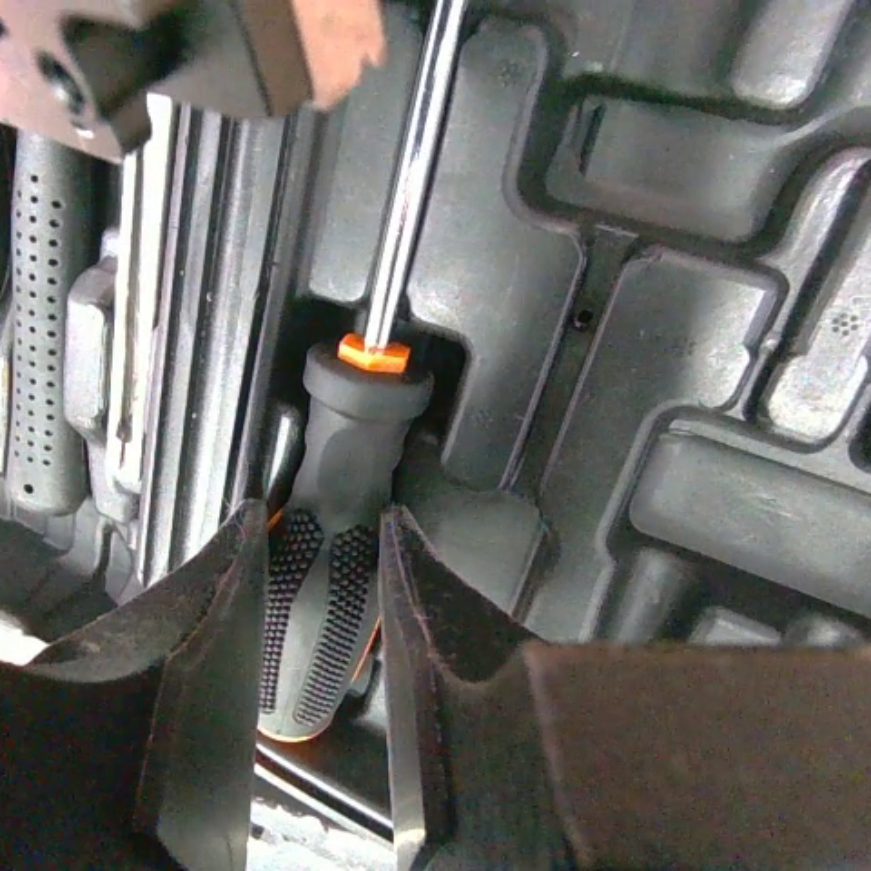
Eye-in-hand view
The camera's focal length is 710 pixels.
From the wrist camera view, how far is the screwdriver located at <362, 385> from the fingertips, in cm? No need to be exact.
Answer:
4 centimeters
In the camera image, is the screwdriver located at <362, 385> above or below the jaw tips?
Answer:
above
